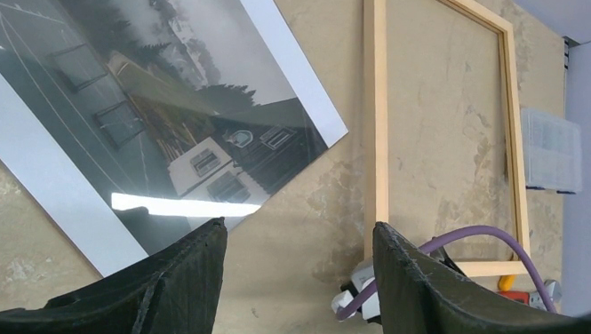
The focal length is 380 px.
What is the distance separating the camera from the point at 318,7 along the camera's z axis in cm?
46.3

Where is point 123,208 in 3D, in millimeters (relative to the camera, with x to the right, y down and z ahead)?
(-149, 36, 341)

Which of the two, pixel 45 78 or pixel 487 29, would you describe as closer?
pixel 45 78

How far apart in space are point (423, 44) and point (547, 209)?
1.421 feet

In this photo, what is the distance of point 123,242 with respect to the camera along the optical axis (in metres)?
0.34

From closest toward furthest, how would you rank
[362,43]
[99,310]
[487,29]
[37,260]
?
[99,310]
[37,260]
[362,43]
[487,29]

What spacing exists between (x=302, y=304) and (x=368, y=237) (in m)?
0.12

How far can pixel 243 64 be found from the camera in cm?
40.5

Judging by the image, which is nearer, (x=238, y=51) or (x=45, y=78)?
(x=45, y=78)

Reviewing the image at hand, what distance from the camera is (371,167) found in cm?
47.8

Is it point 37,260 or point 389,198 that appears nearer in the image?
point 37,260

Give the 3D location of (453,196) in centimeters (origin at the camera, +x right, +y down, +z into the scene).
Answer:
(24.4, 4.6, 57.1)

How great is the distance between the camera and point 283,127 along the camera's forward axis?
16.66 inches

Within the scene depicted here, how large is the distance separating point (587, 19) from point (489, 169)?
41.9 centimetres

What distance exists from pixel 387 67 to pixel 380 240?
43.4cm

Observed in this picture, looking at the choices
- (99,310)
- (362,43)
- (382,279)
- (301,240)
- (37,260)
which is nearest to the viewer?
(99,310)

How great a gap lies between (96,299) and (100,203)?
286 millimetres

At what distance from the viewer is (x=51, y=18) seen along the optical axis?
32.3cm

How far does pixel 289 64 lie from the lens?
433mm

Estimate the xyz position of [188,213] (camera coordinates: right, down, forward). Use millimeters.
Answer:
(-100, 44, 369)

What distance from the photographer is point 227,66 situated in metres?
0.40

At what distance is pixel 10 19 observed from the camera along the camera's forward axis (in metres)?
0.31

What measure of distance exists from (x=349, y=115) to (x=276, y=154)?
0.12 metres
